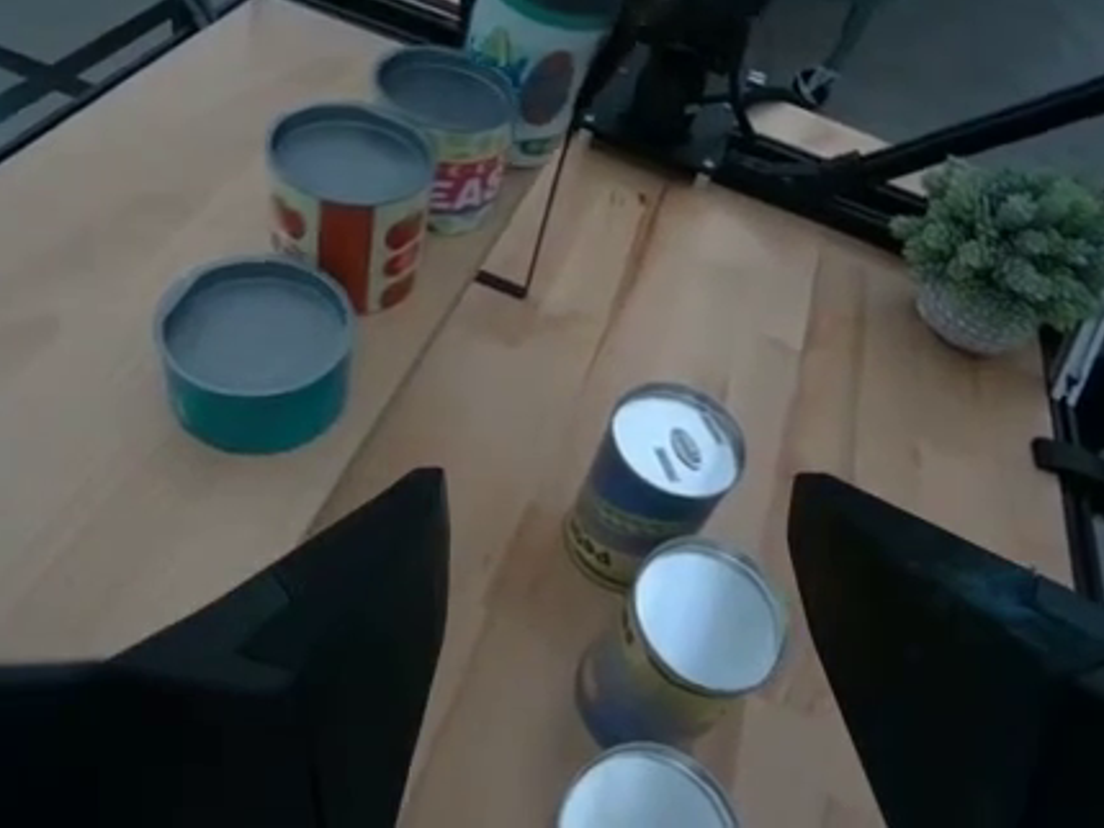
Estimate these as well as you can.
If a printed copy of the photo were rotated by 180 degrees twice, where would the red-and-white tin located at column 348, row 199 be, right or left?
Left.
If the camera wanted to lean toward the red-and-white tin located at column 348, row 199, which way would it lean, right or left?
Left.
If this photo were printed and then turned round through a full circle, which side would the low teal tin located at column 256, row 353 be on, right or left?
Left.
